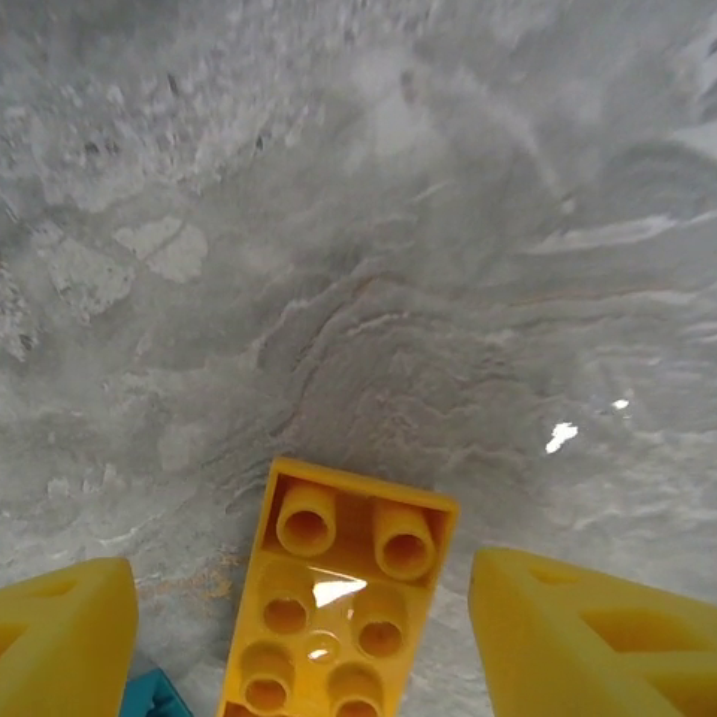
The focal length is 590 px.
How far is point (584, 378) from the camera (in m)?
0.107
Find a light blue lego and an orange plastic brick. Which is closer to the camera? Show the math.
Light blue lego: pixel (153, 695), depth ≈ 12.4 cm
Orange plastic brick: pixel (348, 551), depth ≈ 9.7 cm
Compare the depths: 9.7 < 12.4
Closer to the camera: orange plastic brick
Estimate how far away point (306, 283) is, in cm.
10.6
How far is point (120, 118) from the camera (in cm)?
10.3
